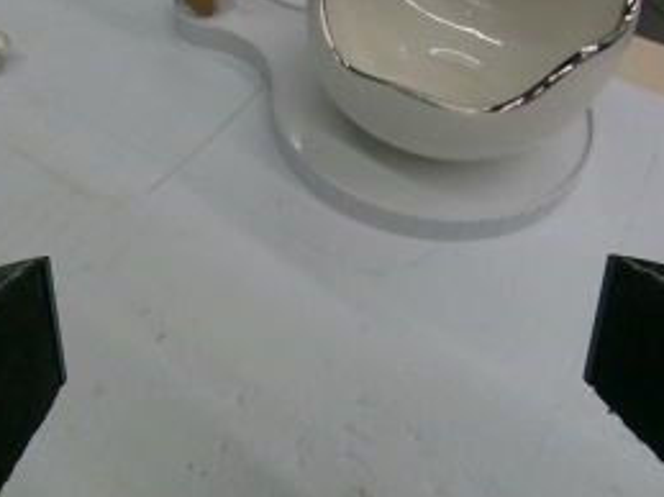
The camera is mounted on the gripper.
camera range to the point at (167, 119) - 29.4 cm
deeper of the point at (557, 367) and the point at (219, 124) - the point at (219, 124)
depth of the point at (460, 377) - 23.3 cm
the point at (416, 280) z distance from camera - 25.5 cm
the point at (316, 326) distance from lens - 23.7 cm
